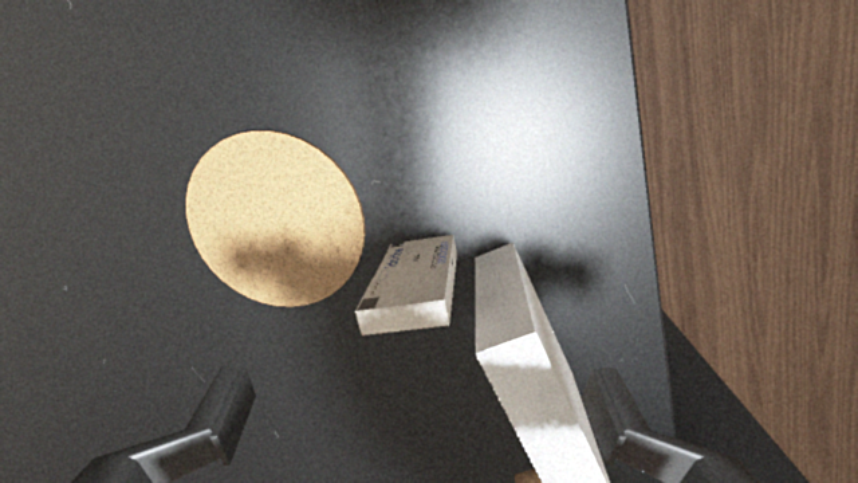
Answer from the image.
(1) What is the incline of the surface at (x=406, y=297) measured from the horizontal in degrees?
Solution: 90
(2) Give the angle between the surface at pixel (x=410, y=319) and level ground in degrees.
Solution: 0
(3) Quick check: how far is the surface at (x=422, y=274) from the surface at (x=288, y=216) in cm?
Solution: 9.3
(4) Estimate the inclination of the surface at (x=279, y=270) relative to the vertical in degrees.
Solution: 90
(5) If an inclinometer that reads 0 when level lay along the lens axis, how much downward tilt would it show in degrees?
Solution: 69
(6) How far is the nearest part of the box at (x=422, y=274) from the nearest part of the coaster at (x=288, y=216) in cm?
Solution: 1.5
